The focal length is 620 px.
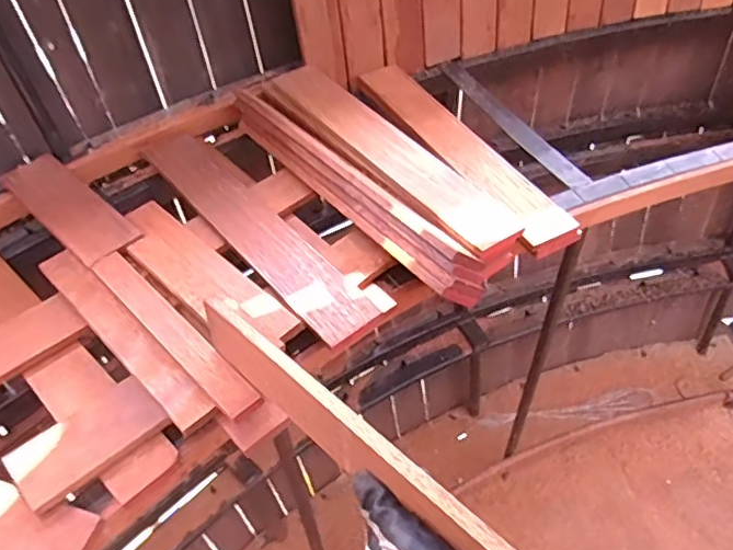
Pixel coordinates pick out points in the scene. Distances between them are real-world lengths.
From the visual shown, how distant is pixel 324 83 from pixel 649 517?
1.106 metres

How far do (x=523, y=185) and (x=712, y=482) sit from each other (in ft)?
3.247

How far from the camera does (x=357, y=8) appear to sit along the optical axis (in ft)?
2.870

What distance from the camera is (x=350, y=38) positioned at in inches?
35.15

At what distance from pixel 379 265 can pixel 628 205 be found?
0.349 meters

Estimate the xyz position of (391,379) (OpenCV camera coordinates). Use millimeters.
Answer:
(54, 219, 1306)

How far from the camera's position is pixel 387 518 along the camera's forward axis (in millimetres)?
411

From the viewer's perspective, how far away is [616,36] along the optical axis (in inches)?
42.11

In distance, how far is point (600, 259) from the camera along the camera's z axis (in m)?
1.369

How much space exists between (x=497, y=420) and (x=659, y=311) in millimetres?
489

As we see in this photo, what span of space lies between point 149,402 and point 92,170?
1.207 ft

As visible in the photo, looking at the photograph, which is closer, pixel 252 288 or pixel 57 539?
pixel 57 539

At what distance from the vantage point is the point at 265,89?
0.871 m

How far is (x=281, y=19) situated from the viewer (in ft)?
2.842

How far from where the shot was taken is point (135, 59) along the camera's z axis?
0.826 metres

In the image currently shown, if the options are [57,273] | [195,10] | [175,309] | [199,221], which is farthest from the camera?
[195,10]

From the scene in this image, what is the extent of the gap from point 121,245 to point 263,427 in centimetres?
26.7

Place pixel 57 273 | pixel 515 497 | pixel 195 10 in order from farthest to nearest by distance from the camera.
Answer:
pixel 515 497 → pixel 195 10 → pixel 57 273

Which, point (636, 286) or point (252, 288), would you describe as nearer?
point (252, 288)

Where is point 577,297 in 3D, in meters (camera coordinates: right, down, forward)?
(0.470, 0.050, 1.365)

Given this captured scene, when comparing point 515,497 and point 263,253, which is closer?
point 263,253

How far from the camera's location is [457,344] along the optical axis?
1.299 meters

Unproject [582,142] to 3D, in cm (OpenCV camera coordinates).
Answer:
(42.5, -26.0, 121.1)
